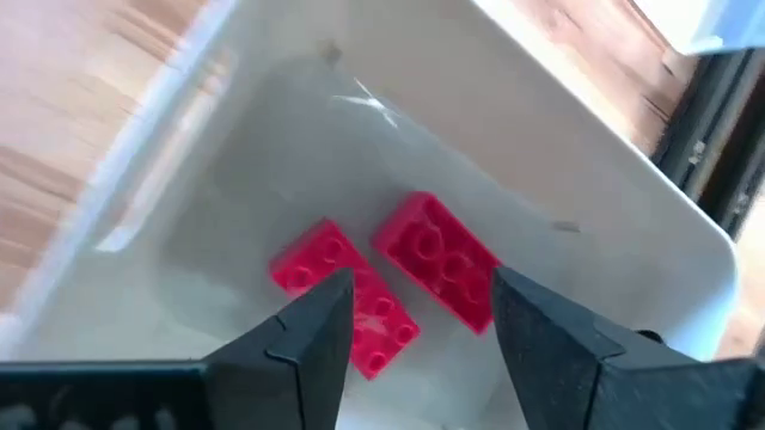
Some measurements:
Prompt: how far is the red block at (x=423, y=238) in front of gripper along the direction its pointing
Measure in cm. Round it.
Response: about 5 cm

